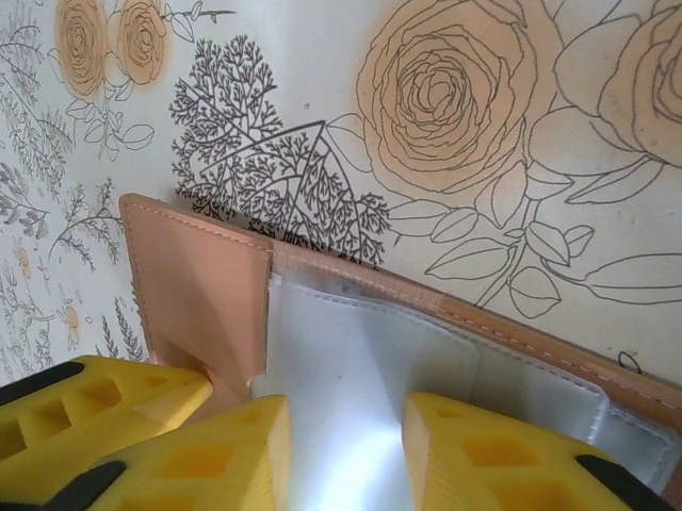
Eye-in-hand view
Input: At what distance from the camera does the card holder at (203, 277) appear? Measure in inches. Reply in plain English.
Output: Around 4.8 inches.
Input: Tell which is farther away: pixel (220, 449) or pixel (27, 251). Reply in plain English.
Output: I think pixel (27, 251).
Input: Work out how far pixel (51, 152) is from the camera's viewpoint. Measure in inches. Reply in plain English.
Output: 7.3 inches.
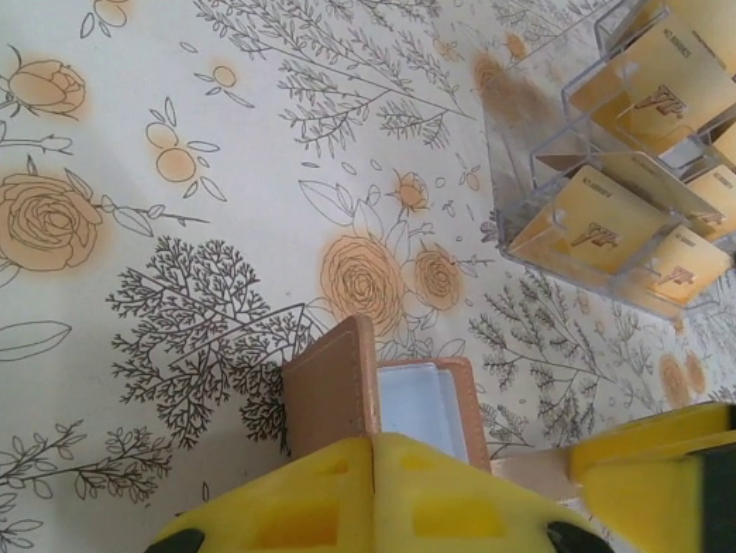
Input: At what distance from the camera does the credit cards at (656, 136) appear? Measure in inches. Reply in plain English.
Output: Around 11.4 inches.
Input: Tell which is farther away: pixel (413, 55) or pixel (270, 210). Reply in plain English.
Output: I think pixel (413, 55).
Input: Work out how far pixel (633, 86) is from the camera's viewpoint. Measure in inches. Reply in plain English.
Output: 10.1 inches.
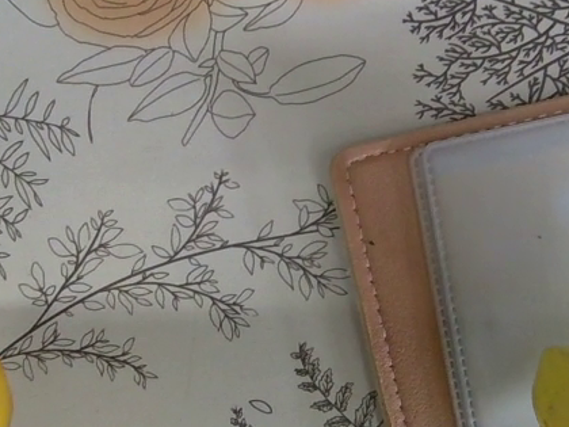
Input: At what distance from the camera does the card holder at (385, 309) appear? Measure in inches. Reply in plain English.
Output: Around 4.3 inches.
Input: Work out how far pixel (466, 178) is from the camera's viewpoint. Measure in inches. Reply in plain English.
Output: 4.1 inches.
